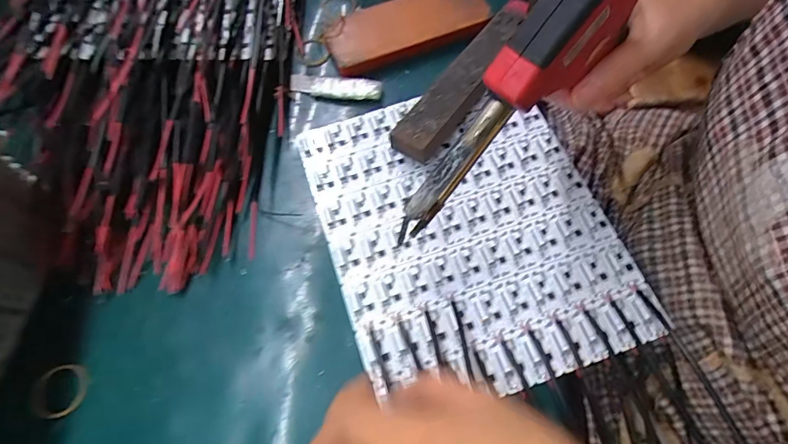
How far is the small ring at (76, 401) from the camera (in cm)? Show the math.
Opposite edges: (31, 391), (87, 391)
Actual size ≈ 3.7 cm
Size in pixels = 87 − 31 = 56 px
Focal length ≈ 440 px
Depth = focal length × actual size ÷ size in pixels = 440 × 3.7 ÷ 56 = 29.1 cm
